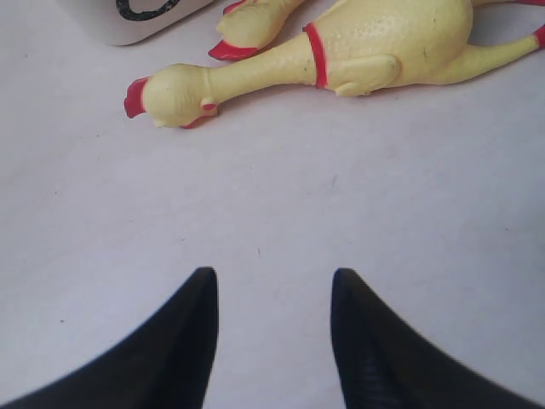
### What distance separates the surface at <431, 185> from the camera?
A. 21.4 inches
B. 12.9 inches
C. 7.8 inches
B.

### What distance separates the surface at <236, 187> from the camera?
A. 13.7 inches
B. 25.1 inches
A.

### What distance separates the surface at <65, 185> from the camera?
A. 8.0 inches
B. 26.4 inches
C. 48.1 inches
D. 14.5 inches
D.

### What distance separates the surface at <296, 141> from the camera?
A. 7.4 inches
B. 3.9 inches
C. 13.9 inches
C.

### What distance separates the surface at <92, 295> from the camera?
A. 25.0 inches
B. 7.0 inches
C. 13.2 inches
C.

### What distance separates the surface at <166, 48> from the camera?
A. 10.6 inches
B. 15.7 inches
B.

